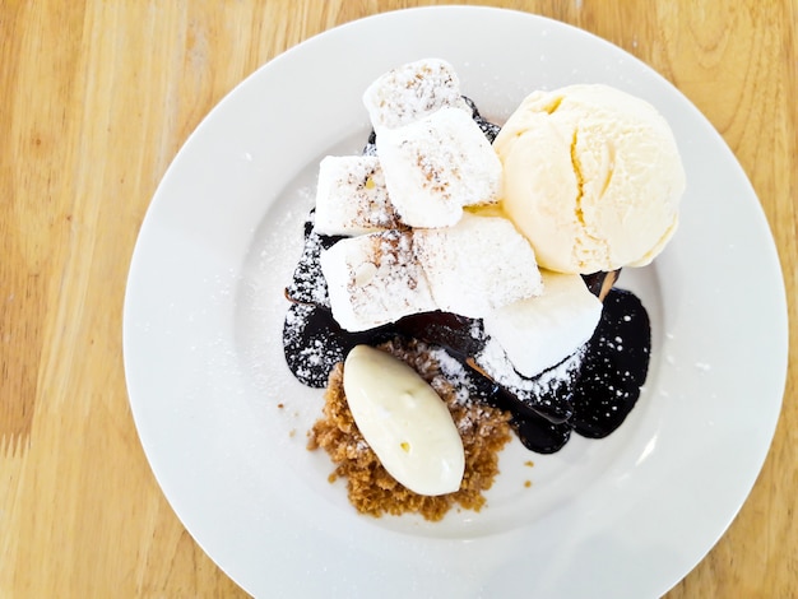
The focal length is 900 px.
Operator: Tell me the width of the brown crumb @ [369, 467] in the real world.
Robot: About 0.067 m
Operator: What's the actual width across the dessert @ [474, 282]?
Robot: About 0.123 m
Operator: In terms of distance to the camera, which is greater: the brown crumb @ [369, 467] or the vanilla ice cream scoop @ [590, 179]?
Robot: The brown crumb
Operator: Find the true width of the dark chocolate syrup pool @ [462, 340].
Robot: About 0.142 m
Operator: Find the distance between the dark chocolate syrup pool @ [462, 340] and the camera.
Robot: About 0.332 m
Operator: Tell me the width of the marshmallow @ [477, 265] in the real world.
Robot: About 0.032 m
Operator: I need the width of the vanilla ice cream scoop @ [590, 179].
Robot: About 0.064 m
